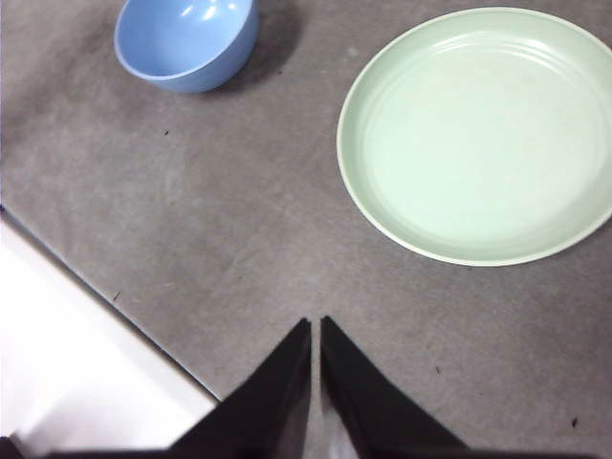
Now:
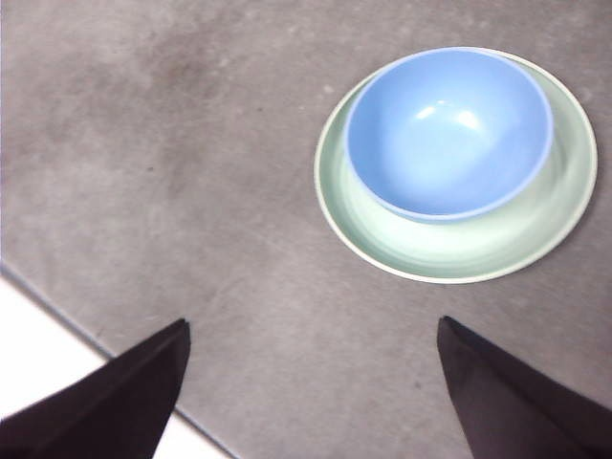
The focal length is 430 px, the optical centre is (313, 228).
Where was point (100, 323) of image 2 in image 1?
[117, 287]
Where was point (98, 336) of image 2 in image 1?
[115, 299]
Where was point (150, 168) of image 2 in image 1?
[166, 132]
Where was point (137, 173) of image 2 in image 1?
[153, 137]
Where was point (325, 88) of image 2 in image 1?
[350, 50]
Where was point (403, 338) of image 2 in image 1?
[421, 317]
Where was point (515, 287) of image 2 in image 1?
[544, 270]
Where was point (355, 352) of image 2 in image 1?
[371, 329]
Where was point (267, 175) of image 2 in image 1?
[286, 143]
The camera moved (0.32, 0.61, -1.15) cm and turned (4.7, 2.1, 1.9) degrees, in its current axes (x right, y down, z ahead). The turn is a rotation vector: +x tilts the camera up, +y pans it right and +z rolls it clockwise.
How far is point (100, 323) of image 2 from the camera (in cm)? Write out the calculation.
In image 1: (117, 287)
Lens distortion: small
With the camera's turn undone = (117, 287) rotated by (-4.7, -2.1, -1.9) degrees = (97, 332)
Shift in y = 332 - 323 = 9 px, too small to triangulate
Depth ~ 37.6 cm
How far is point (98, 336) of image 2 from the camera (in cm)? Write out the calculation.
In image 1: (115, 299)
Lens distortion: small
With the camera's turn undone = (115, 299) rotated by (-4.7, -2.1, -1.9) degrees = (95, 345)
Shift in y = 345 - 336 = 9 px, too small to triangulate
Depth ~ 37.2 cm
